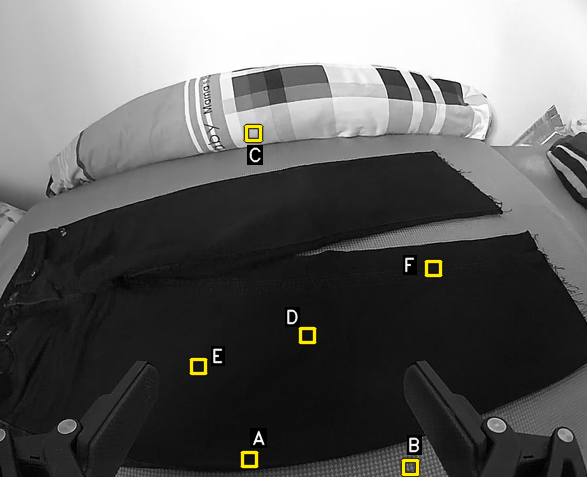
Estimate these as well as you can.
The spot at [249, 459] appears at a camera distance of 15.7 centimetres.
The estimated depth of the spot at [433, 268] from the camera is 28.0 centimetres.
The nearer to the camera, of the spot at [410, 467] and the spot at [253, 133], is the spot at [410, 467].
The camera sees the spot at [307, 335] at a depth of 23.6 centimetres.
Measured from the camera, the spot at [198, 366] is 22.0 centimetres away.
